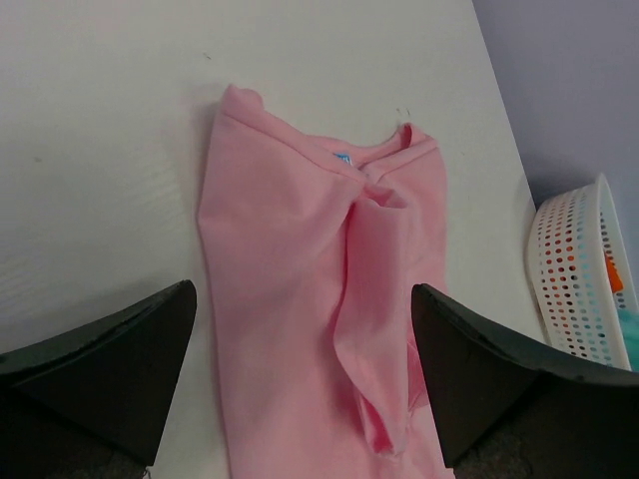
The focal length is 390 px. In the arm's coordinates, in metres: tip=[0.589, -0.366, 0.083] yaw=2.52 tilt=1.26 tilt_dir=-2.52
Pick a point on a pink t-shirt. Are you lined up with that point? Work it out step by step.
Pink t-shirt: pixel (322, 230)
Spot straight below the gripper: (229, 298)
Gap right in the image: about 0.041 m
Gap up in the image: about 0.038 m
Image right, in the arm's axes = (cos(yaw), sin(yaw)) = (cos(2.52), sin(2.52)) = (-0.813, 0.582)
Image up, in the arm's axes = (-sin(yaw), cos(yaw)) = (-0.582, -0.813)
Move = gap right * image right + gap up * image up = 0.041 * (-0.813, 0.582) + 0.038 * (-0.582, -0.813) = (-0.055, -0.007) m
Goal = tip + move = (0.589, -0.366) + (-0.055, -0.007) = (0.534, -0.373) m
Length of the move = sqrt((-0.055)^2 + (-0.007)^2) = 0.055 m
Lined up (within 0.02 m)? 0.055 >= 0.02, so no
